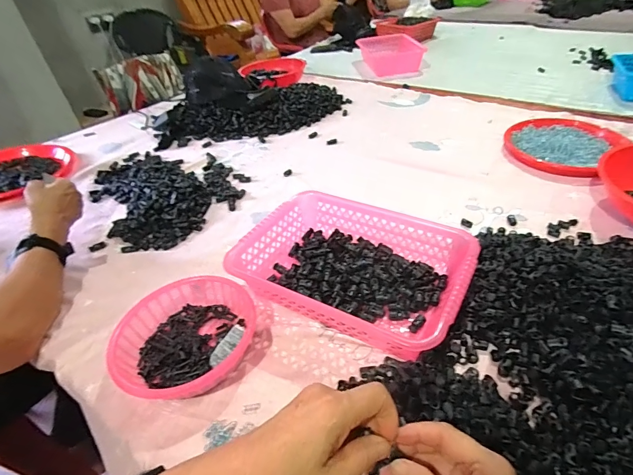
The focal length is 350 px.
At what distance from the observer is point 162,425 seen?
0.407 meters

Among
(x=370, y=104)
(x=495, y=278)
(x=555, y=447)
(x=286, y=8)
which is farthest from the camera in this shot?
(x=286, y=8)

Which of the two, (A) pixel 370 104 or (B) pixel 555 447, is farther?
(A) pixel 370 104

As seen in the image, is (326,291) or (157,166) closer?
(326,291)

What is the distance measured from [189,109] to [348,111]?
0.469 metres

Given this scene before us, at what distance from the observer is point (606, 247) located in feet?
1.664

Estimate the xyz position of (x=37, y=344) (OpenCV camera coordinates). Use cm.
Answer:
(-38.0, 14.7, 51.1)

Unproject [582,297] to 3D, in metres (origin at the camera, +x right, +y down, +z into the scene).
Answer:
(0.315, 0.072, 0.401)

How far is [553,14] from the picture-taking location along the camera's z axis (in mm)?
1956

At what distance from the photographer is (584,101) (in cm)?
98.9

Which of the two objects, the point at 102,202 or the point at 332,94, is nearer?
the point at 102,202

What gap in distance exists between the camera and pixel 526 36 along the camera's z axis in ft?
5.273

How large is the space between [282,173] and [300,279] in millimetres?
361

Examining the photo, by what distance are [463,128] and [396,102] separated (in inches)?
10.49

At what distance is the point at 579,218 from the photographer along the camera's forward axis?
0.591 m

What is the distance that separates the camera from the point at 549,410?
35.8 centimetres

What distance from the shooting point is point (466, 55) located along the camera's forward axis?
57.49 inches

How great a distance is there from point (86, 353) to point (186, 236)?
0.243 metres

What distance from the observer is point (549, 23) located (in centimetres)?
189.3

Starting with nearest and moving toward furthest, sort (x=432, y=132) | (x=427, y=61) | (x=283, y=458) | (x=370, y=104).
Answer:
(x=283, y=458), (x=432, y=132), (x=370, y=104), (x=427, y=61)

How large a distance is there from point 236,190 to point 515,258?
0.552 m

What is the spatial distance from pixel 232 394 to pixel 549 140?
82.7 centimetres

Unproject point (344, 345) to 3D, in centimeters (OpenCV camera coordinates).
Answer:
(3.7, 13.9, 45.7)
